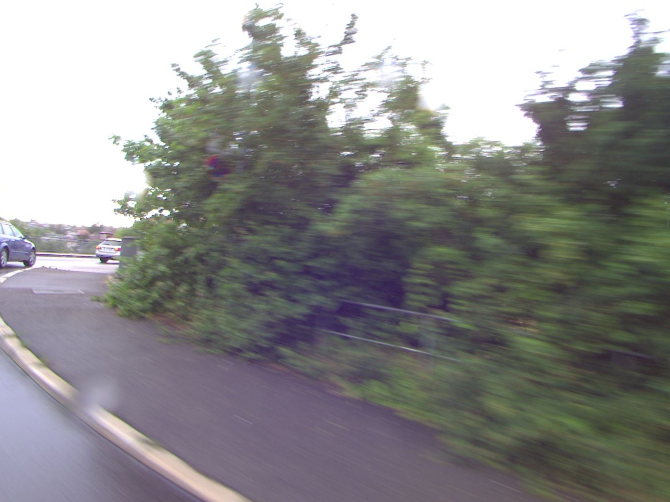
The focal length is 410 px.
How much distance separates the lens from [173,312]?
22.9 feet

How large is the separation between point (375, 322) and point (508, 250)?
73.2 inches

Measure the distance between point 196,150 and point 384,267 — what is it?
390cm

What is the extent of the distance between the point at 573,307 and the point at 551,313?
0.25 metres

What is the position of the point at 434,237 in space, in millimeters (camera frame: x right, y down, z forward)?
(1360, -171, 5720)

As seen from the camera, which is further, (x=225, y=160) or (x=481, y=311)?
(x=225, y=160)

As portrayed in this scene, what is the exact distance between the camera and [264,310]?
5273 millimetres

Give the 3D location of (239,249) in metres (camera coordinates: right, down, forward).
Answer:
(-1.46, -0.02, 6.29)

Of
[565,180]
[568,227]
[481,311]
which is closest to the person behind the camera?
[568,227]

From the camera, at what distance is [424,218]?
15.6ft

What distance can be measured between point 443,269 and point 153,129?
496cm

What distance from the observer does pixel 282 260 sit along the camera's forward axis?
5.60 meters

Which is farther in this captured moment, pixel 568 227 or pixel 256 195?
pixel 256 195

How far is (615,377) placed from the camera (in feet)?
13.7

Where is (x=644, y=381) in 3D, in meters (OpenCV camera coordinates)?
(3.08, 1.25, 4.12)

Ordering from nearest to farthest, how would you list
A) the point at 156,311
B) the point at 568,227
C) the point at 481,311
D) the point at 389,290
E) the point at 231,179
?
the point at 568,227 < the point at 481,311 < the point at 389,290 < the point at 231,179 < the point at 156,311

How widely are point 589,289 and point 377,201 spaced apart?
8.23ft

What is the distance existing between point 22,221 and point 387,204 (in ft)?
114

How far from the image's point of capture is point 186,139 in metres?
7.01

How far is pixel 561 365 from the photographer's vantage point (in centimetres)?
393

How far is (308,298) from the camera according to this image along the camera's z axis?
5.57m

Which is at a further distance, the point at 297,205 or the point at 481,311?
the point at 297,205

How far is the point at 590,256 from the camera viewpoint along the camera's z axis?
4.64m
